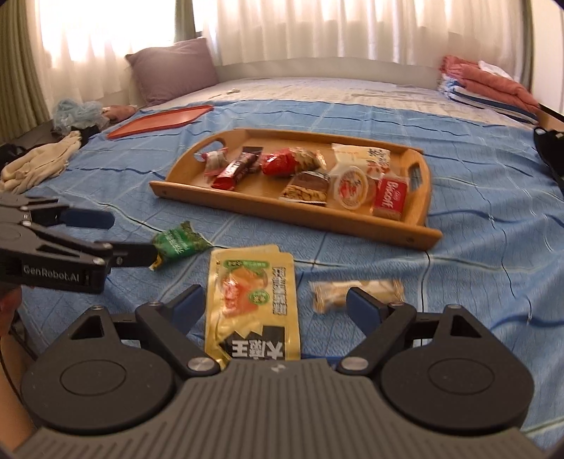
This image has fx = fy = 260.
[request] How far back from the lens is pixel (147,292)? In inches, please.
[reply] 8.6 inches
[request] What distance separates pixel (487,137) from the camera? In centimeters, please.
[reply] 51.9 centimeters
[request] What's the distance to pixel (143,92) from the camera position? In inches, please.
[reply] 49.2 inches
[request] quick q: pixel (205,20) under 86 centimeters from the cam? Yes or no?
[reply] no
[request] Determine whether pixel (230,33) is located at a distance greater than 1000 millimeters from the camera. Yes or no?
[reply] yes
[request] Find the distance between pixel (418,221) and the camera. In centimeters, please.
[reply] 24.4 centimeters
